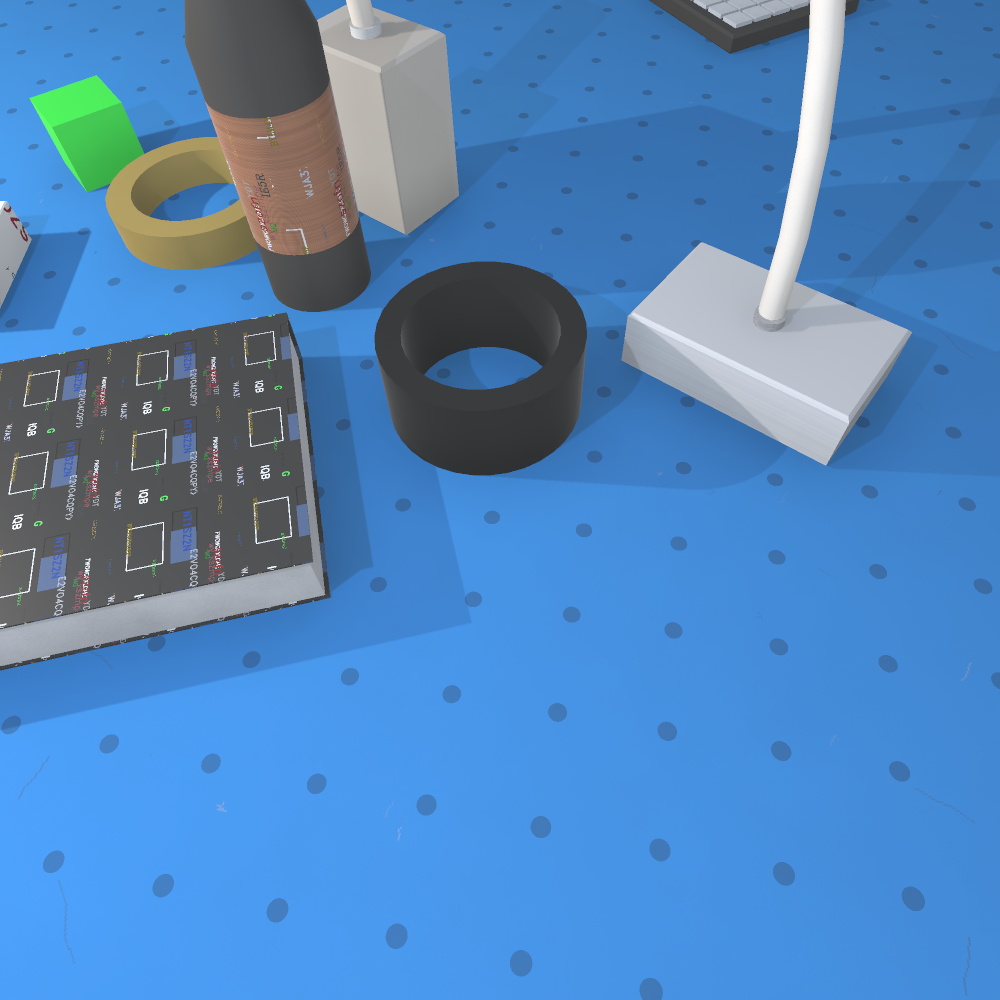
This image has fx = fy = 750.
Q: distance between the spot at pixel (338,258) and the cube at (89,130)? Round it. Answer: Around 0.22 m.
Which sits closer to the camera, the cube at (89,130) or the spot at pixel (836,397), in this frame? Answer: The spot at pixel (836,397).
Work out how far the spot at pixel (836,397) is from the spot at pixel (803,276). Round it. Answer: Around 0.13 m.
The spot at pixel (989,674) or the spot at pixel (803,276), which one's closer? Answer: The spot at pixel (989,674).
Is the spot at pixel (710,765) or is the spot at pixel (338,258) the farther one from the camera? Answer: The spot at pixel (338,258).
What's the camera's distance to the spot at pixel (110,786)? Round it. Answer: Around 0.29 m.
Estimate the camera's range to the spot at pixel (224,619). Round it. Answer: Around 0.33 m.
